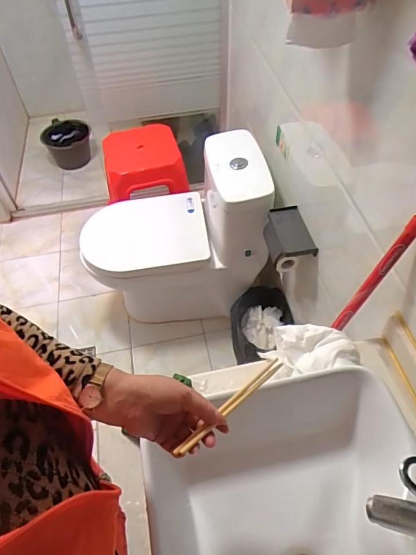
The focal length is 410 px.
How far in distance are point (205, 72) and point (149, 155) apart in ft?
1.503

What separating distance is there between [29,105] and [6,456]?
2.218 m

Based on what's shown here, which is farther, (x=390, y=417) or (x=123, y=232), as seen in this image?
(x=123, y=232)

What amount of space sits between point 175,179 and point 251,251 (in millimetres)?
394

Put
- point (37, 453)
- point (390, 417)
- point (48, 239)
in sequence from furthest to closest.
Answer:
point (48, 239) → point (390, 417) → point (37, 453)

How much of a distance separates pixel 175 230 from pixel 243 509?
84.4cm

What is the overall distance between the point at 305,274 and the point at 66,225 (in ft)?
3.296

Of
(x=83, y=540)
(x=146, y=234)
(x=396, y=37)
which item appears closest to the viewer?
(x=83, y=540)

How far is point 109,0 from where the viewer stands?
2.028 meters

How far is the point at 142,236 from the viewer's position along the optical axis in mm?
1274

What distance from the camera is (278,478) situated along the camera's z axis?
59.1cm

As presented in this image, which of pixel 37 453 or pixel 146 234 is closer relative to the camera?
pixel 37 453

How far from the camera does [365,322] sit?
0.942 metres

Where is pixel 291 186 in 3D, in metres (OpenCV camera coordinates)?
(0.216, -0.235, 1.059)

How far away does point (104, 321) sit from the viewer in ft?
4.853

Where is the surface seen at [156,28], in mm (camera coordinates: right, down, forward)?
(-210, -1009, 1653)

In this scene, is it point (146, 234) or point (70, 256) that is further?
point (70, 256)

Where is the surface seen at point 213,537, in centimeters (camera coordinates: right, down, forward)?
(0.7, 35.1, 55.2)

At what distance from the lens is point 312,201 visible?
101.6cm

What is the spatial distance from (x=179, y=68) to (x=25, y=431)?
1682 millimetres

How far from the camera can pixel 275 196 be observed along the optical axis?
1.061 m

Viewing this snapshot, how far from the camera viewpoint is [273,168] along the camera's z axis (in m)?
1.148

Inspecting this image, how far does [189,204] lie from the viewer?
4.322ft
